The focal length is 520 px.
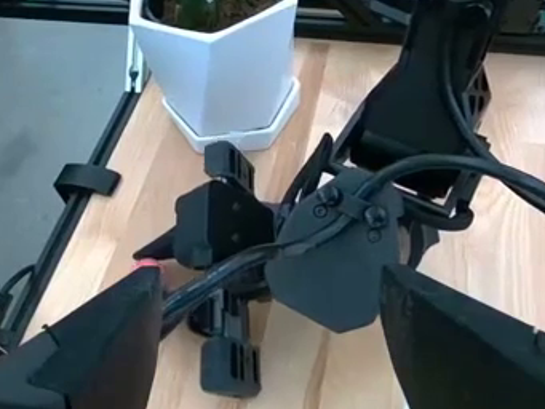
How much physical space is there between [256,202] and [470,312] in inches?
9.81

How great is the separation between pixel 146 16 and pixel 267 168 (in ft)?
0.550

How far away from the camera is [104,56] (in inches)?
71.73

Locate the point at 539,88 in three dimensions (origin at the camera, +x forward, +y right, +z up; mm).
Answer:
(514, 251, 110)

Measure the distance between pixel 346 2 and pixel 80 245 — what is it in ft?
1.153

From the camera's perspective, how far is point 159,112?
1.710 ft

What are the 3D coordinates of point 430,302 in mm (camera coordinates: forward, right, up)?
(87, 25, -16)

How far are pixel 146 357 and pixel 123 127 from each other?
1.497ft

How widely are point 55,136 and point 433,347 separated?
1.696 metres

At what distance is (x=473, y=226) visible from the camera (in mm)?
431

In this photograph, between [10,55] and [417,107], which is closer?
[417,107]

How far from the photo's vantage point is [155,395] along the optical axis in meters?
0.363

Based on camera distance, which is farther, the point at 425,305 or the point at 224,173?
the point at 224,173

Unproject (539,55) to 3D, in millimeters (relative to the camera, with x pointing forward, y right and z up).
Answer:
(538, 263, 149)

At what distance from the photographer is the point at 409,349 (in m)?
0.095

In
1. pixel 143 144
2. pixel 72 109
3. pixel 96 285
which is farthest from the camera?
pixel 72 109

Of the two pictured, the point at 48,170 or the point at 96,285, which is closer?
the point at 96,285

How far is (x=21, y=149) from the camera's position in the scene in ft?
5.169

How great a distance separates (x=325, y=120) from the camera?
0.503 metres

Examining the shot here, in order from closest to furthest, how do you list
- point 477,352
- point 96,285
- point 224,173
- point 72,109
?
point 477,352, point 224,173, point 96,285, point 72,109

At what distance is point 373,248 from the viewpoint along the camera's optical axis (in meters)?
0.244

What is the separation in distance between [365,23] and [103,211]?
12.91 inches

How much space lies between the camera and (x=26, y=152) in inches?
61.61
